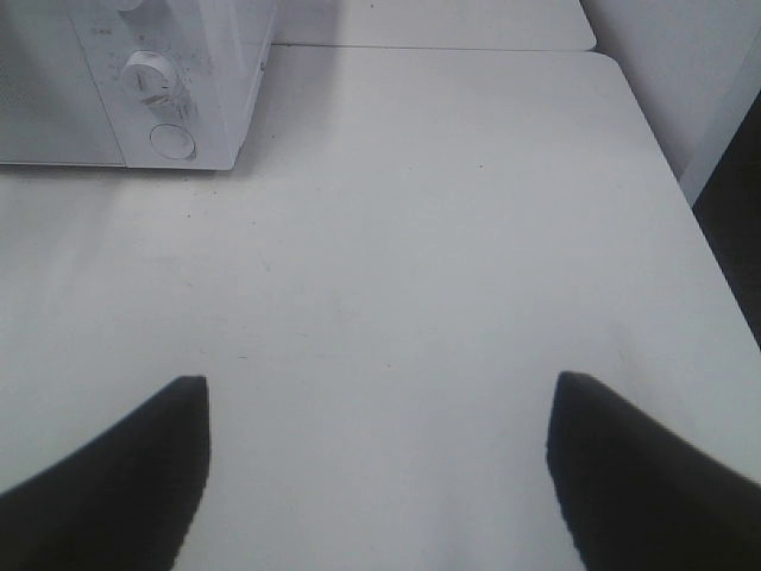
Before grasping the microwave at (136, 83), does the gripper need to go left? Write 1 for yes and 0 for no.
1
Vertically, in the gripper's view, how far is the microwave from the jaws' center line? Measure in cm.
Up: 3.9 centimeters
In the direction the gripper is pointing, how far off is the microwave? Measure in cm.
About 35.4 centimeters
